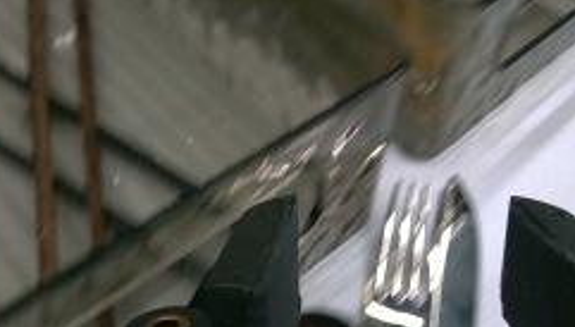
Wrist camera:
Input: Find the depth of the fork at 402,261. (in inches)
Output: Approximately 7.4 inches.
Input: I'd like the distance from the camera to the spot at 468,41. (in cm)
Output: Approximately 17.0 centimeters.
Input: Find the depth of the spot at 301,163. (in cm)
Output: Approximately 13.4 centimeters.
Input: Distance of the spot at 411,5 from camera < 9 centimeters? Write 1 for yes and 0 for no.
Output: 0
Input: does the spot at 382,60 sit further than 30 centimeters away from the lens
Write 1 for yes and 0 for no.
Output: 0
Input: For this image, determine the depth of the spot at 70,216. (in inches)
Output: Approximately 8.0 inches.
